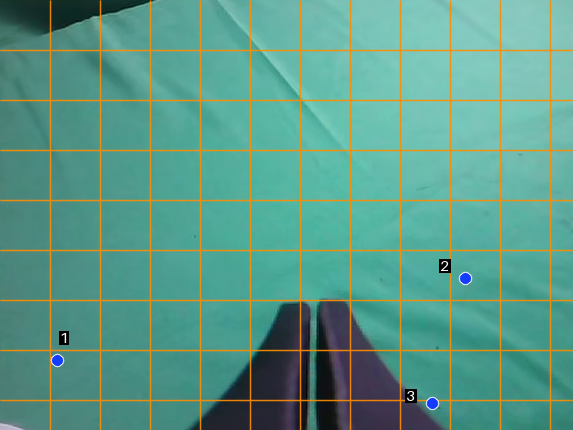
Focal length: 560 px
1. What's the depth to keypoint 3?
0.38 m
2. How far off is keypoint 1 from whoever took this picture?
0.39 m
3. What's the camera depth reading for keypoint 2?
0.43 m
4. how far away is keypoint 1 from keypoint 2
0.30 m
